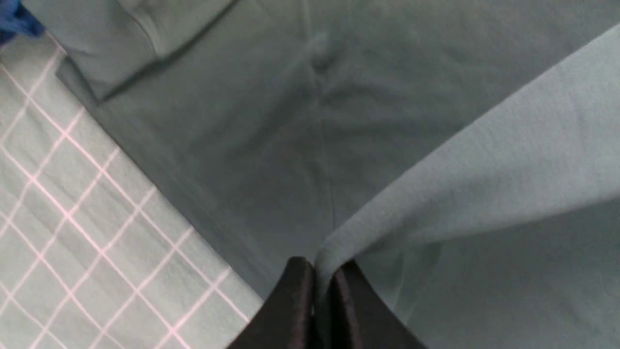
Operator: How far is the spot at pixel (519,16) from where the picture was taken? (Unit: meters)
Robot: about 0.245 m
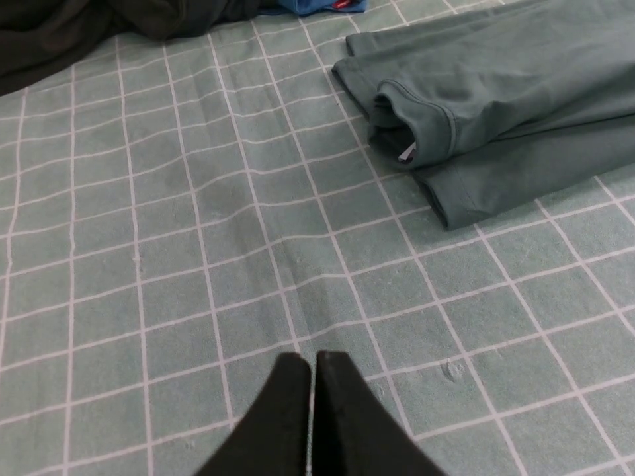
Operator: How far is the spot at pixel (515,48) from where the picture was taken? (Unit: meters)
Robot: about 0.476 m
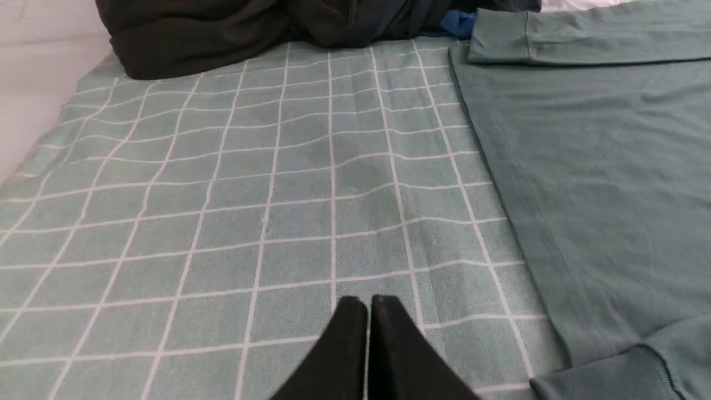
Operator: How far is the spot at pixel (457,371) from where the picture was taken? (Unit: meters)
Robot: about 0.245 m
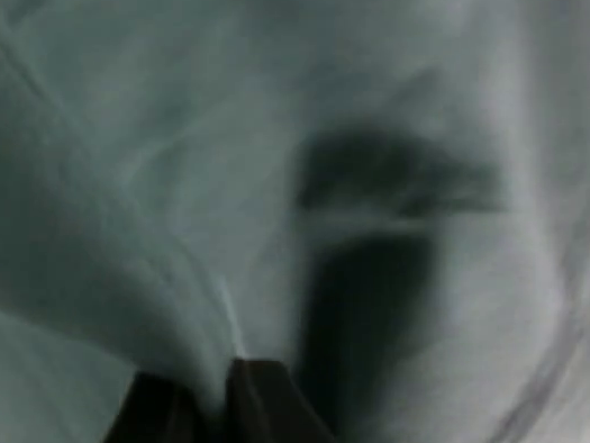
Operator: How far is the spot at pixel (565,130) from where the picture was taken? (Unit: meters)
Robot: about 0.279 m
